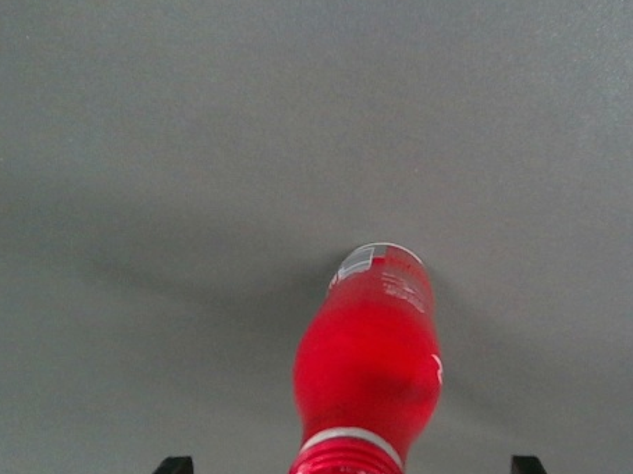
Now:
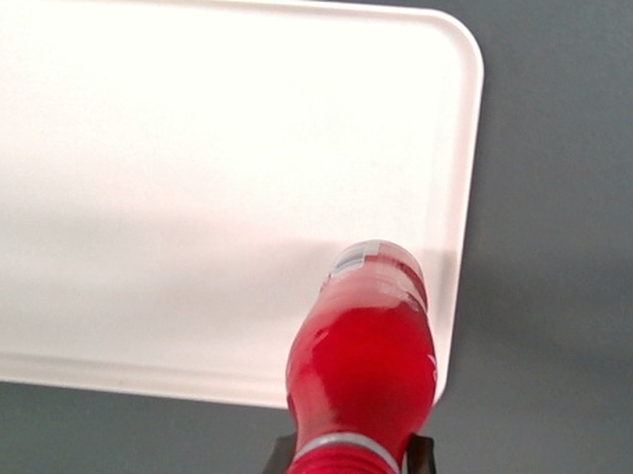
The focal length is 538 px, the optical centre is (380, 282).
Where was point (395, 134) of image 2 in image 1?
out of view
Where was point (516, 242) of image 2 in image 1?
[12, 77]
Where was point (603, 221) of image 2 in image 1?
[121, 69]
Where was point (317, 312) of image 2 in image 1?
moved
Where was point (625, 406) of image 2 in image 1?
[162, 333]
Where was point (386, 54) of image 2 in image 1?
out of view
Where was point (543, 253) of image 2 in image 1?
[47, 100]
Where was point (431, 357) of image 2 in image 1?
moved
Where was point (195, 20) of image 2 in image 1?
out of view
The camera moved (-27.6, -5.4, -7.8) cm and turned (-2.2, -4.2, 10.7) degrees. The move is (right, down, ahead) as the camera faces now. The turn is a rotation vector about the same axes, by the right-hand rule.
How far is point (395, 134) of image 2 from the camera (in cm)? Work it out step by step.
In image 1: out of view, so can't triangulate
Depth by eye: about 33.7 cm
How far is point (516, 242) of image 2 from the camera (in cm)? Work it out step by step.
In image 1: (12, 77)
Lens distortion: small
Corrected for the turn = (12, 77) rotated by (2.2, 4.2, -10.7) degrees = (31, 130)
Parallax in x = 31 - 516 = -485 px
Pixels from centre = 31 - 380 = -349 px
Depth = (focal length * move right - pixels from centre * move ahead) / parallax = (538 * (-27.6) - (-349) * (-7.8)) / (-485) = (-14848.8 - 2722.2) / (-485) = -17571 / (-485) = 36.2 cm
